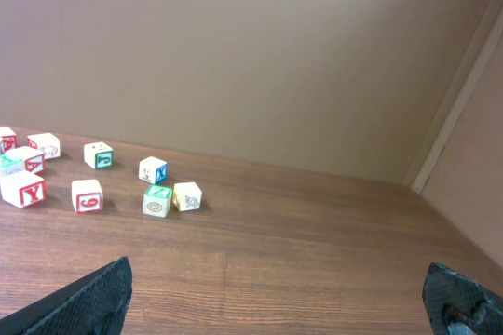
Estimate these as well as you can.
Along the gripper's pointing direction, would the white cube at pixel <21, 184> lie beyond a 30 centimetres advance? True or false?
False.
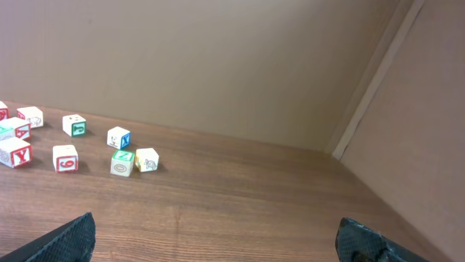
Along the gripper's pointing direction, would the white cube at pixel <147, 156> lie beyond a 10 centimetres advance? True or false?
True.
